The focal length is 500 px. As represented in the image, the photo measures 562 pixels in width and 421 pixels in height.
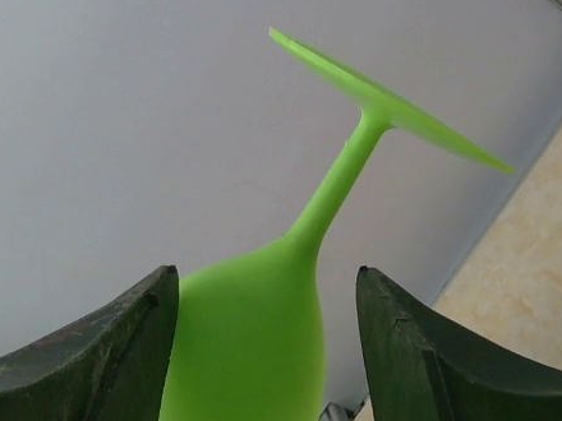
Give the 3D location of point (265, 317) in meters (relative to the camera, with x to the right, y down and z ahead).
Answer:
(-0.004, 0.030, 0.141)

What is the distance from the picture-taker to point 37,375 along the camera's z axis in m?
0.07

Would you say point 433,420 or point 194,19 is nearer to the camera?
point 433,420

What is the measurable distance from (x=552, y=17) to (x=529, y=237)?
32.1 cm

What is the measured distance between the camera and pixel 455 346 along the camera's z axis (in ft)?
0.28

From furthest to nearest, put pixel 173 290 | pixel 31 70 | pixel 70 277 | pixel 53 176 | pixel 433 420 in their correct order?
pixel 70 277 > pixel 53 176 > pixel 31 70 > pixel 173 290 > pixel 433 420

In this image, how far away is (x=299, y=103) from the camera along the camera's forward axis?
68.0 centimetres

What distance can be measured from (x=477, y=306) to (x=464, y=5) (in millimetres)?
412

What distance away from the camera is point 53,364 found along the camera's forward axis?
0.07 metres

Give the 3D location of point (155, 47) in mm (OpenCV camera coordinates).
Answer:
(-157, -204, 622)

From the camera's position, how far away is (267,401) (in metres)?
0.14

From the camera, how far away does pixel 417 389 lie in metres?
0.09

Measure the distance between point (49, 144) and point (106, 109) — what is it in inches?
3.44

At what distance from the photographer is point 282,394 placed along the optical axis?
0.14 meters

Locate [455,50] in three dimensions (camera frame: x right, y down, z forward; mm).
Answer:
(244, -225, 693)

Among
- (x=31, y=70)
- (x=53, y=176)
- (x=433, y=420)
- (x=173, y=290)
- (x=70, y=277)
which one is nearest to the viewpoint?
(x=433, y=420)

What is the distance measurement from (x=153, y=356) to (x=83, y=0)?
0.59m

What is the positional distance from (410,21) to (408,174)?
0.709 ft

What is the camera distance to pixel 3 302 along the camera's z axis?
70.0cm

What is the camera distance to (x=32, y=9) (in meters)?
0.58

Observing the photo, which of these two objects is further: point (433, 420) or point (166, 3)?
point (166, 3)

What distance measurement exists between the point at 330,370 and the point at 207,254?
301 mm

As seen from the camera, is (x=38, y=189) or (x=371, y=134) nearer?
(x=371, y=134)
